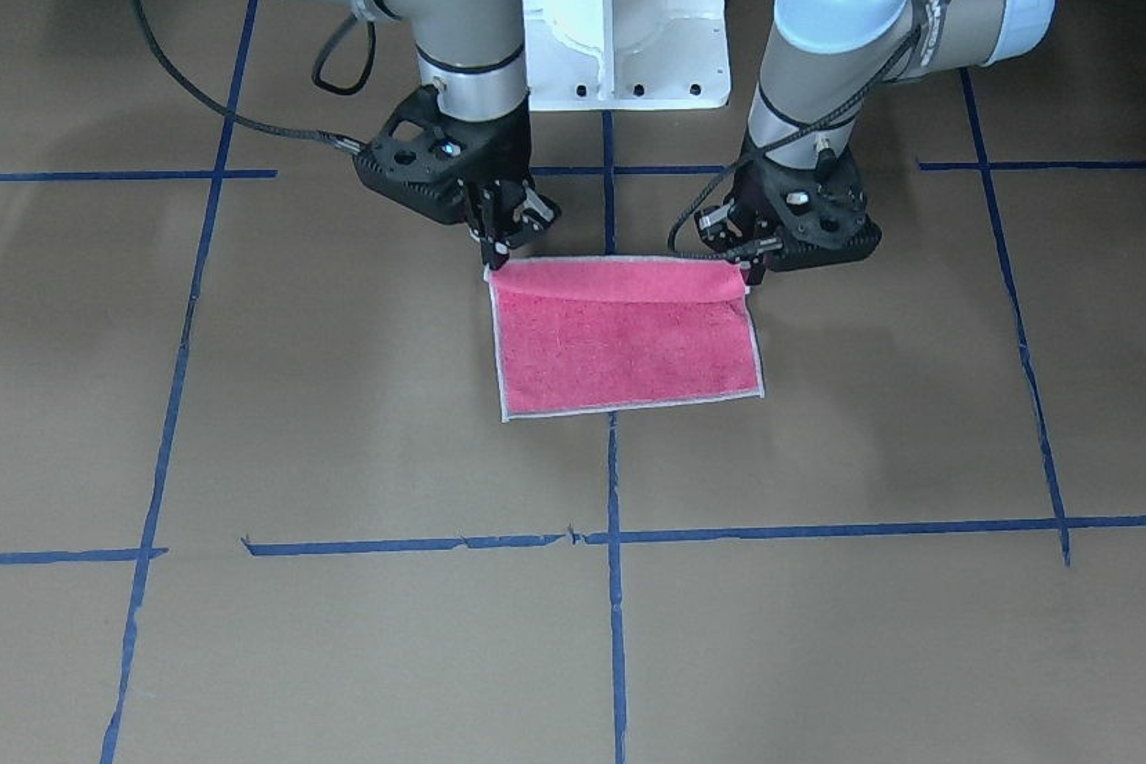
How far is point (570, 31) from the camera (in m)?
1.04
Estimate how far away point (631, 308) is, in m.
0.92
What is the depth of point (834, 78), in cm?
61.8
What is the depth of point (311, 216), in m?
0.96
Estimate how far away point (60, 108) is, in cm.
99.3
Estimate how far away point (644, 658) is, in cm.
78.8
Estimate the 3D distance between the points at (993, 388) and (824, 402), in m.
0.17
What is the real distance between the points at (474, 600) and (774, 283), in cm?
41.7
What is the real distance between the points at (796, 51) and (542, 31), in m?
0.53
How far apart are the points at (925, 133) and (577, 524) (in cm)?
57.0
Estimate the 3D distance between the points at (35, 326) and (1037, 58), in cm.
107.6
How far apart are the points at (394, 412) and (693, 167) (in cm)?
39.9
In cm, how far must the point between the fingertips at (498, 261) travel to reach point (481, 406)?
13.4
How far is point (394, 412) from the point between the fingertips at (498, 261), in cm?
16.9
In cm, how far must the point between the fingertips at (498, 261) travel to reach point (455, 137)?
18.4
